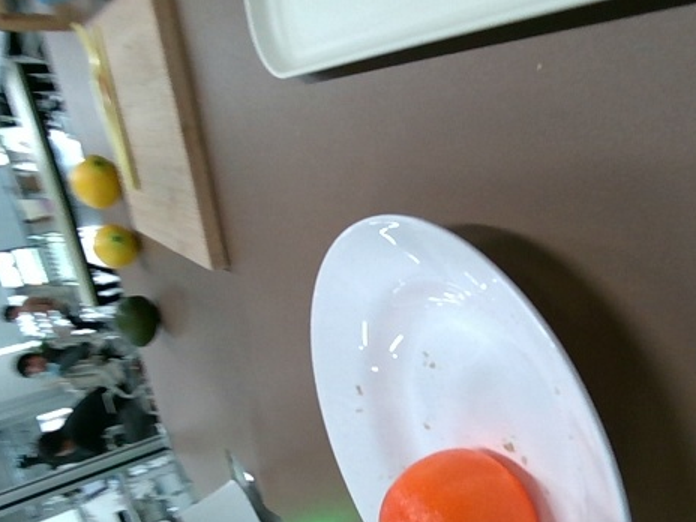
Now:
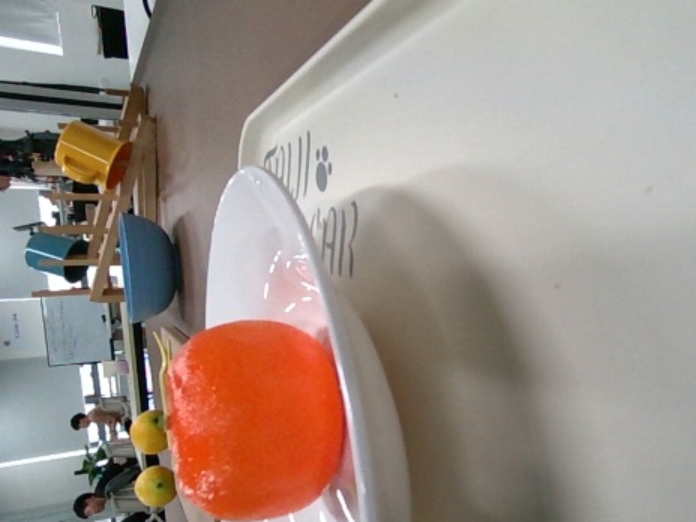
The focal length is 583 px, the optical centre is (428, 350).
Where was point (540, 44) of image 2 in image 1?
out of view
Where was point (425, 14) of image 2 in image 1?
out of view
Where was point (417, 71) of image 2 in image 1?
out of view
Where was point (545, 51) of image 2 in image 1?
out of view
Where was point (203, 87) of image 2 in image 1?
out of view
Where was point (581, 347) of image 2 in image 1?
out of view
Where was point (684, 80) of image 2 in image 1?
out of view
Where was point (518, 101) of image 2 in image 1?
out of view
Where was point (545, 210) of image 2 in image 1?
out of view
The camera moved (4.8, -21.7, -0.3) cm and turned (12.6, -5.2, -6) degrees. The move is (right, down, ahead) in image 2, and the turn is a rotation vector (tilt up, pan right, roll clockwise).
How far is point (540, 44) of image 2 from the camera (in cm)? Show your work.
Match in image 1: out of view, so can't triangulate
Estimated depth ≈ 13.4 cm
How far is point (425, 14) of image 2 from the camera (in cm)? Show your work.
Match in image 1: out of view, so can't triangulate
Estimated depth ≈ 17.1 cm
